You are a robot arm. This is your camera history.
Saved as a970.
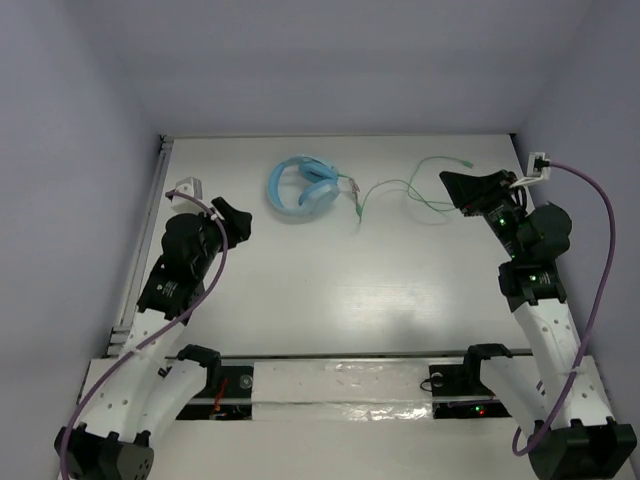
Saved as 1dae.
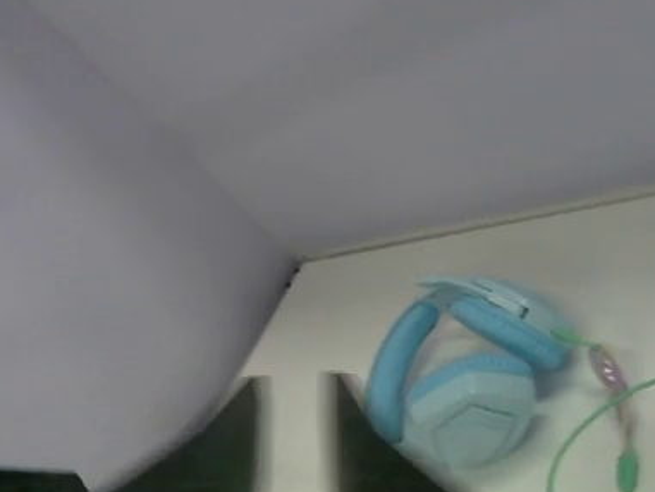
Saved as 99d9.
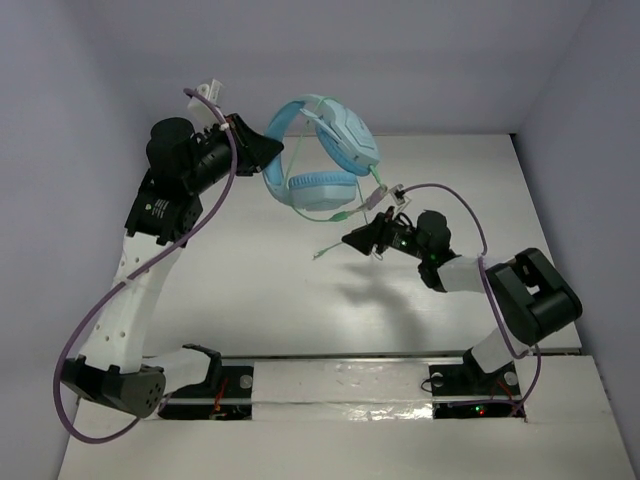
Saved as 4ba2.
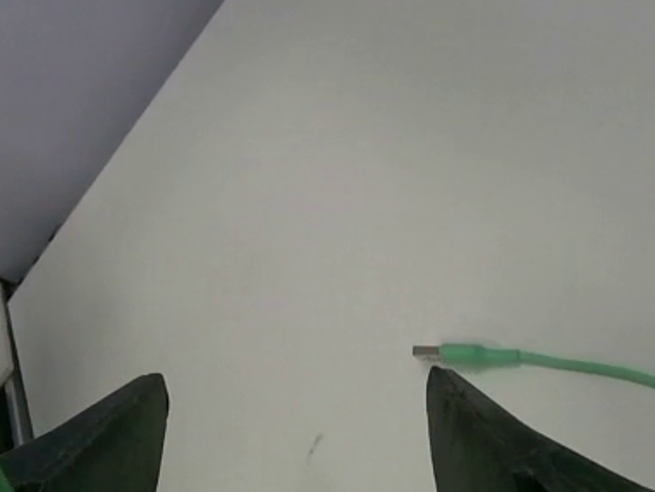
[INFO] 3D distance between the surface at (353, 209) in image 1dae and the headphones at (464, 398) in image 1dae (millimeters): 459
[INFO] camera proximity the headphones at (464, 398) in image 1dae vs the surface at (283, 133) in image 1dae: headphones at (464, 398) in image 1dae
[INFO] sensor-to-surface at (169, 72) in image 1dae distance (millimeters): 882
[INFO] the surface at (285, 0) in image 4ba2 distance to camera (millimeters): 546
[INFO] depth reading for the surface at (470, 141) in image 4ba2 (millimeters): 336
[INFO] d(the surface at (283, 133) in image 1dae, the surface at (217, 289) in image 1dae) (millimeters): 265
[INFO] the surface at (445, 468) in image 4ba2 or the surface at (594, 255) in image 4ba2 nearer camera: surface at (445, 468) in image 4ba2
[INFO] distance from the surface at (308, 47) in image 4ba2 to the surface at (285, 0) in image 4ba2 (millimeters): 80
